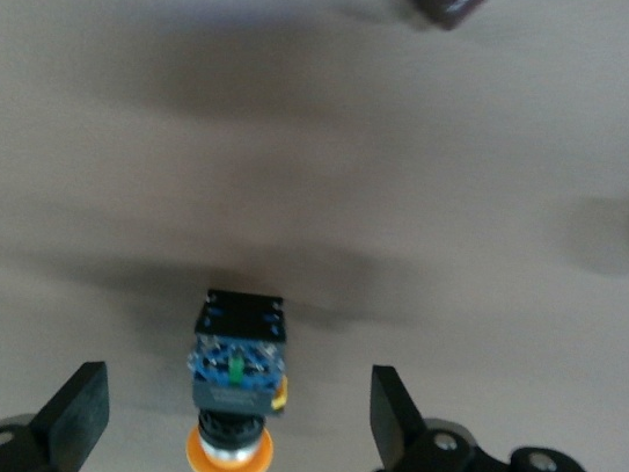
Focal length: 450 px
For the tool tip to get to the button @ 236,389, move it 0 cm to the left, 1 cm down and 1 cm forward.
